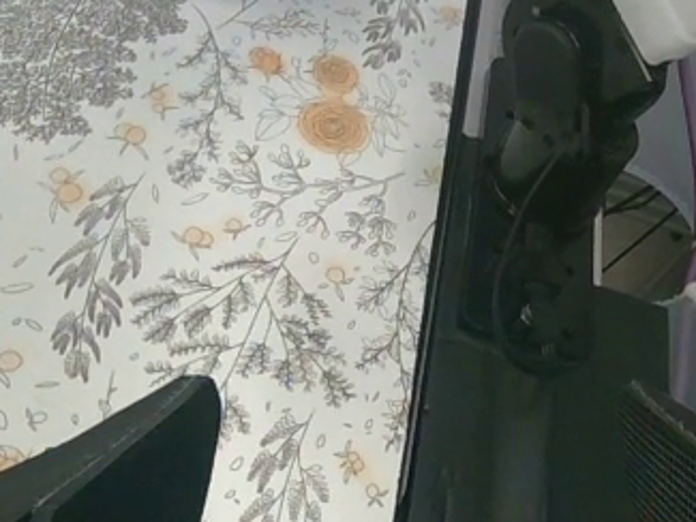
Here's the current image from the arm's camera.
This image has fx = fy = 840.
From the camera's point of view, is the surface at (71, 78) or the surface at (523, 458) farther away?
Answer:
It's the surface at (71, 78).
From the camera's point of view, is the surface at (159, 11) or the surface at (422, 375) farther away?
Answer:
It's the surface at (159, 11).
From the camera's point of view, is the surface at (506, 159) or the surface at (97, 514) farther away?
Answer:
It's the surface at (506, 159).
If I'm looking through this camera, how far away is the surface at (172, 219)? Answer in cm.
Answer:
Looks like 40.8 cm.
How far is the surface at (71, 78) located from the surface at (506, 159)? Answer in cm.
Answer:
Straight line: 22.5 cm.
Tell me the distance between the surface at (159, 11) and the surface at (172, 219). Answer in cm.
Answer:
Around 14.3 cm, point to point.
